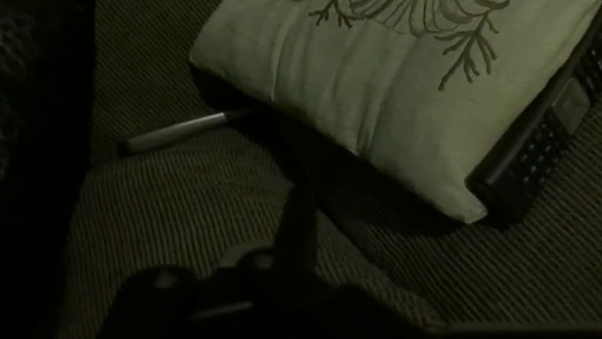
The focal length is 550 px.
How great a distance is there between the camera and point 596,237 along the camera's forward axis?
377 millimetres

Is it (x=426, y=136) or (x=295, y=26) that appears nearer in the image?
(x=426, y=136)

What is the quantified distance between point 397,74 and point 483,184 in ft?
0.370

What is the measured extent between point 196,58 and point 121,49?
8.6 centimetres

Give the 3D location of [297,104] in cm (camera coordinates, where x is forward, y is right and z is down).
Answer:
(50.3, -0.3, -6.0)

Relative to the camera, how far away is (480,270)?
40.3cm

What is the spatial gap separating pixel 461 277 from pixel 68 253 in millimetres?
355

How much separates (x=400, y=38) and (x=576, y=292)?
23.2 cm

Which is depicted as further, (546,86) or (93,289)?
(93,289)

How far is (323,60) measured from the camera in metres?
0.478

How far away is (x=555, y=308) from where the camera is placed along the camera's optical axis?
37.4 cm

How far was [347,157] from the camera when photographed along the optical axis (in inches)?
20.94

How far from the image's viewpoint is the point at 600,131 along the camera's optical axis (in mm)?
400

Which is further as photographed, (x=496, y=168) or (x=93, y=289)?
(x=93, y=289)

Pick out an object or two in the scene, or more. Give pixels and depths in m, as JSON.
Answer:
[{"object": "remote", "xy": [559, 115], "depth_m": 0.385}, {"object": "pillow", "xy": [420, 19], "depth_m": 0.427}]

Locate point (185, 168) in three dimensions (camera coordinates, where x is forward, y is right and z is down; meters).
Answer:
(0.577, -0.116, -0.002)

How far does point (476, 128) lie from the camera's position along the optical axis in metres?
0.381

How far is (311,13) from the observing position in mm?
494
